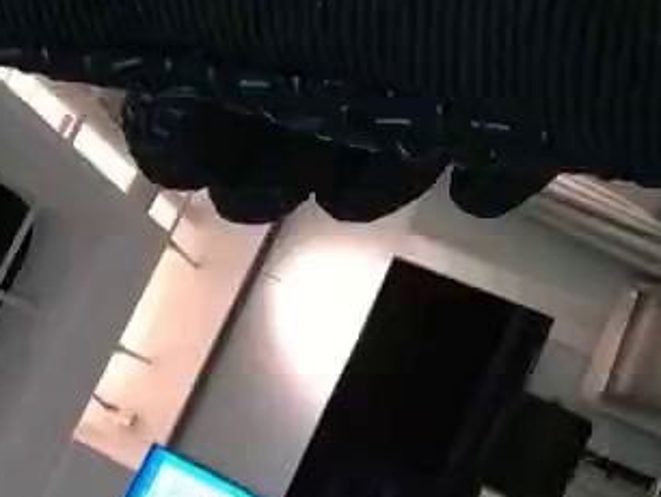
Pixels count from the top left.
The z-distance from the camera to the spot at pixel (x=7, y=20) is 8.3 cm.
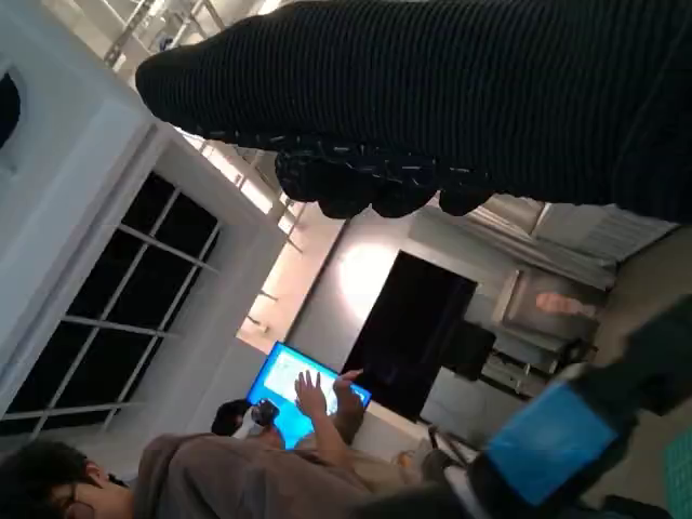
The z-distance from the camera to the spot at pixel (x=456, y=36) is 6.3 cm.
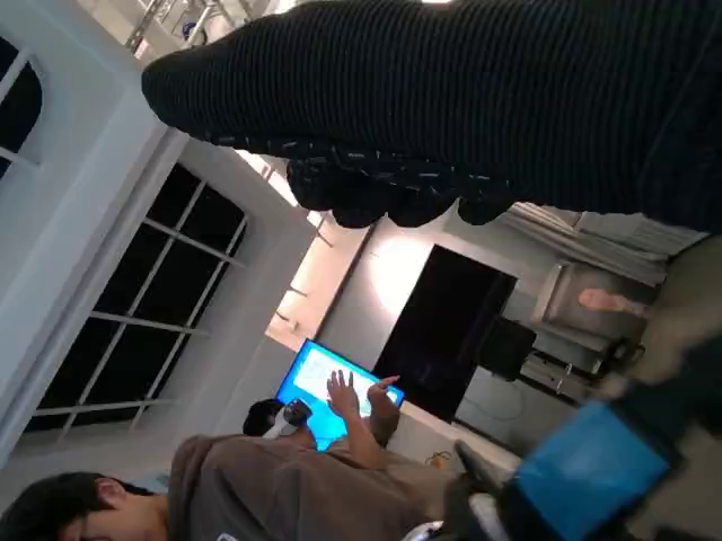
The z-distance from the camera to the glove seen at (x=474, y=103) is 6.3 cm.
